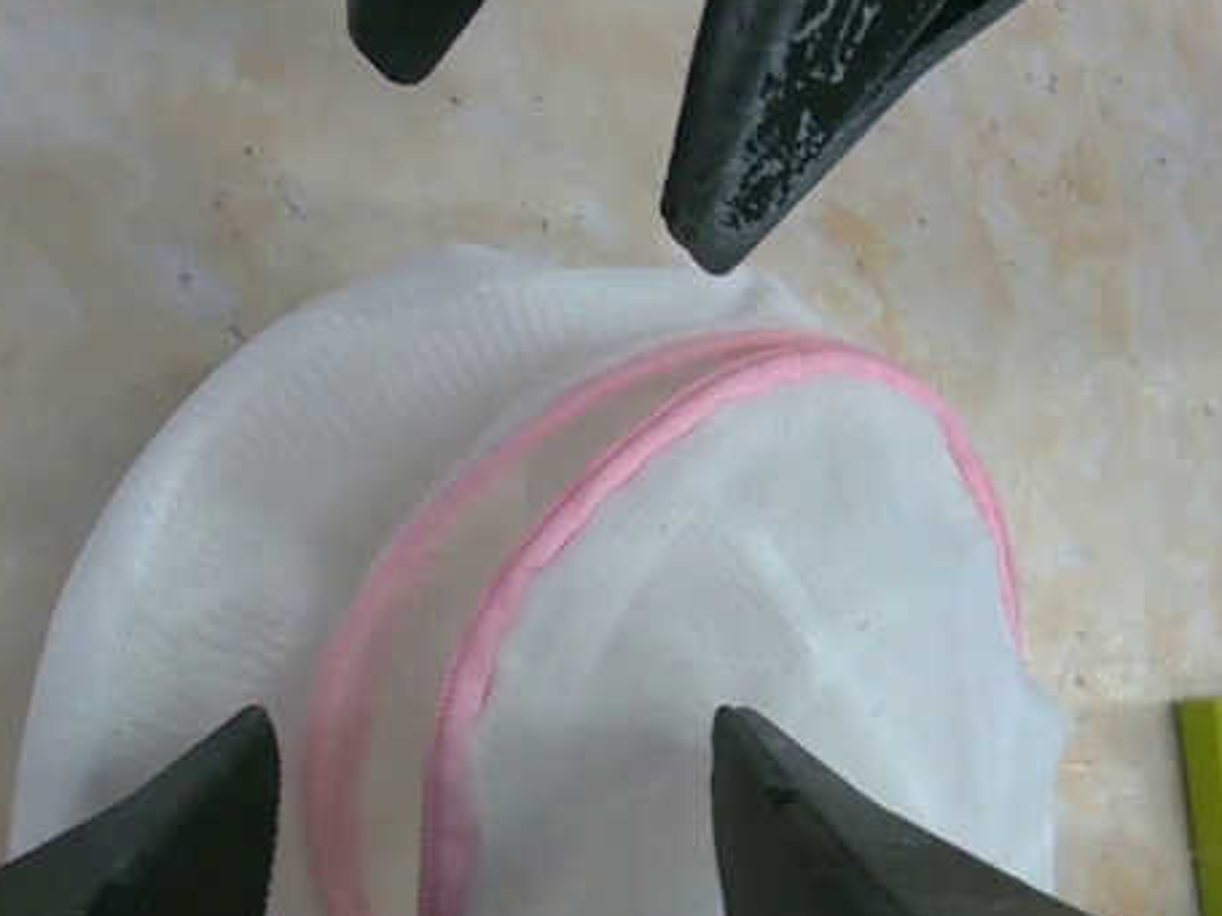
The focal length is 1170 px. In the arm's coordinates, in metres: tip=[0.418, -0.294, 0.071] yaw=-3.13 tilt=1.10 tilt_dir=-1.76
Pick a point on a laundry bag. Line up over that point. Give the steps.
Laundry bag: pixel (546, 509)
Spot straight below the gripper: (496, 738)
Error right in the image ≈ 0.005 m
Error up in the image ≈ 0.029 m
Image right, in the arm's axes = (cos(yaw), sin(yaw)) = (cos(-3.13), sin(-3.13)) = (-1.000, -0.012)
Image up, in the arm's axes = (-sin(yaw), cos(yaw)) = (0.012, -1.000)
Move = error right × image right + error up × image up = 0.005 × (-1.000, -0.012) + 0.029 × (0.012, -1.000) = (-0.005, -0.029) m
New position = tip + move = (0.418, -0.294) + (-0.005, -0.029) = (0.413, -0.323) m
Length of the move = √((-0.005)² + (-0.029)²) = 0.029 m
Already lined up (within 0.02 m)? 0.029 ≥ 0.02, so no
